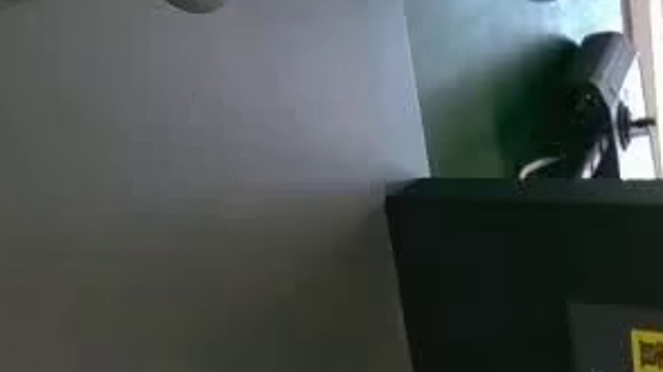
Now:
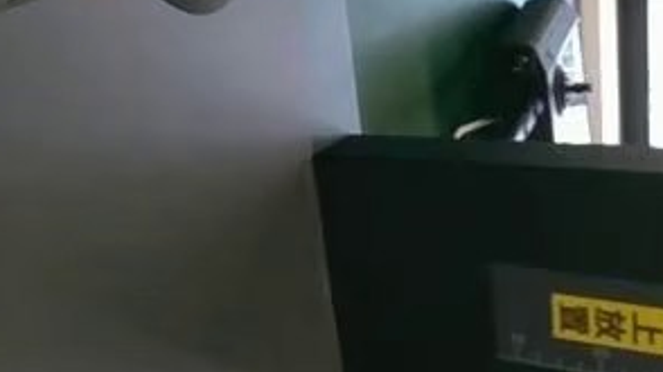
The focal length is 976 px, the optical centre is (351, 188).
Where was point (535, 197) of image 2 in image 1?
[608, 233]
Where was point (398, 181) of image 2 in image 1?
[470, 222]
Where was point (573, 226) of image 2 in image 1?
[650, 261]
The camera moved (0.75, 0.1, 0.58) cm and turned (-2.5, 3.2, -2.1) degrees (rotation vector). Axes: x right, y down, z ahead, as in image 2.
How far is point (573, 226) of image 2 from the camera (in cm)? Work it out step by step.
Match in image 1: (650, 261)
Lens distortion: small
Corrected for the turn = (650, 261) rotated by (2.5, -3.2, 2.1) degrees = (589, 227)
Disparity in x = 589 - 573 = 16 px
Pixels from centre = 589 - 351 = 238 px
Depth = (focal length × move right - pixels from centre × move ahead) / disparity = (976 × 0.75 - 238 × 0.58) / 16 = (732 - 138.04) / 16 = 593.96 / 16 = 37.1 cm
